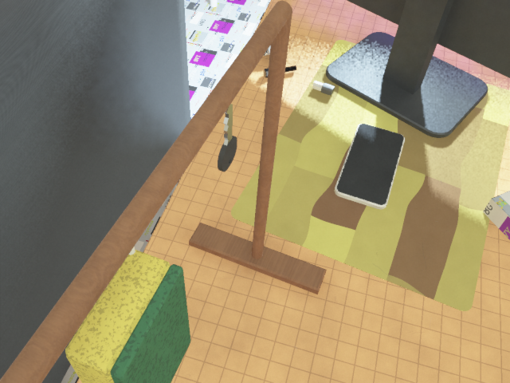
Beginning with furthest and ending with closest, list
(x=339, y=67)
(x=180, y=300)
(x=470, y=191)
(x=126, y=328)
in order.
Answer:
1. (x=339, y=67)
2. (x=470, y=191)
3. (x=180, y=300)
4. (x=126, y=328)

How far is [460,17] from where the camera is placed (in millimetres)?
704

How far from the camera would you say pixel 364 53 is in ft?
2.813

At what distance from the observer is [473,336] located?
1.833ft

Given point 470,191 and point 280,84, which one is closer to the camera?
point 280,84

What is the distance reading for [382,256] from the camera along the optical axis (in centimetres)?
61.7

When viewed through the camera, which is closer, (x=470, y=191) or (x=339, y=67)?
(x=470, y=191)

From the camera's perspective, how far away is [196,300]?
1.862 ft

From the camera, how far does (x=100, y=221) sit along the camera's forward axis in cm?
111.8

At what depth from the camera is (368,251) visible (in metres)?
0.620

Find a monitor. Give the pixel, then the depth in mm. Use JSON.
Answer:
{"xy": [412, 55], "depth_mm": 757}

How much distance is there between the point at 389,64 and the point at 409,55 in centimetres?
3.9

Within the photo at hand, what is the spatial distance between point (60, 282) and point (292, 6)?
687mm

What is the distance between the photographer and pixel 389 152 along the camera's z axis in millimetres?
717

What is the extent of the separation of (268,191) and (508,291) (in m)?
0.318

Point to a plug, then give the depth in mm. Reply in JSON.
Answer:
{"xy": [323, 88], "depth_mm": 793}

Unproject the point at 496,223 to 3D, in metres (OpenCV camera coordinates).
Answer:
(0.304, 0.040, 0.653)

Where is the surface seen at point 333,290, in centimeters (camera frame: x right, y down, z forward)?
(8.9, 11.2, 58.5)

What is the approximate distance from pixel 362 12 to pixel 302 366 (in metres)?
0.682
